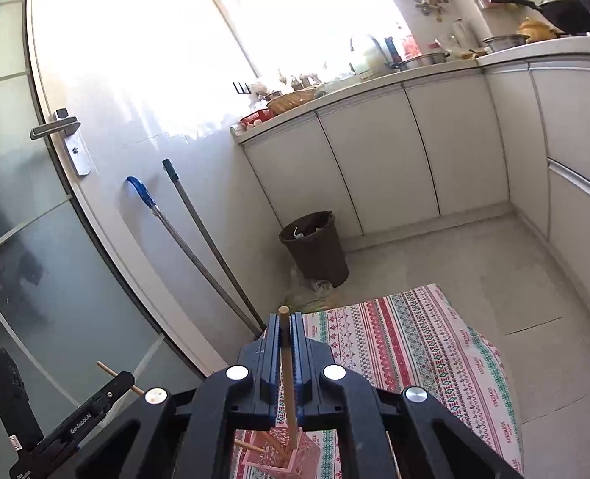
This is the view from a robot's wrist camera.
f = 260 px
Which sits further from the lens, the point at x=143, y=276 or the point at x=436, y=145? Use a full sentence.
From the camera's viewpoint, the farther of the point at x=436, y=145 and the point at x=143, y=276 is the point at x=436, y=145.
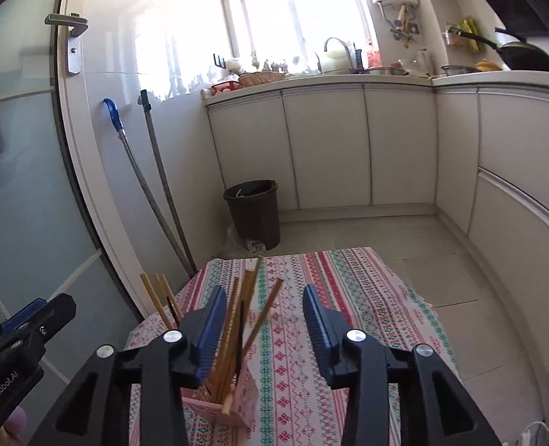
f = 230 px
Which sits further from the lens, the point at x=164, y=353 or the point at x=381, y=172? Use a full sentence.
From the camera's viewpoint, the farther of the point at x=381, y=172 and the point at x=164, y=353 is the point at x=381, y=172.
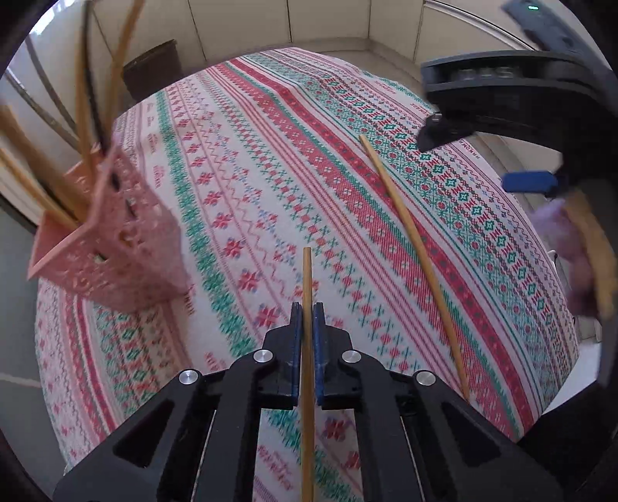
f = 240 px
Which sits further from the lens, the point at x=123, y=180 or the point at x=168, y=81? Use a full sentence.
From the camera's viewpoint, the farther of the point at x=168, y=81 and the point at x=123, y=180 is the point at x=168, y=81.
